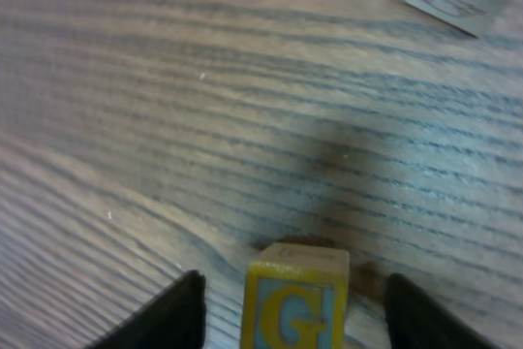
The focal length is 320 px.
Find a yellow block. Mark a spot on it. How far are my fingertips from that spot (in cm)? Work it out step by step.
Where the fingertips would meet: pixel (301, 288), depth ≈ 9.5 cm
Yellow block: pixel (297, 272), depth ≈ 8.8 cm
Ahead = object depth − fingertip depth = 8.8 − 9.5 = -0.7 cm
Right of the fingertips ≈ -0.1 cm
Down from the fingertips ≈ -0.7 cm
Distance = √(ahead² + right² + down²) = √((-0.7)² + (-0.1)² + (-0.7)²) = 1.0 cm
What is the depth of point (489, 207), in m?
0.110
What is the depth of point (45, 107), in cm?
14.1
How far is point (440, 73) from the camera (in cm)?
11.5
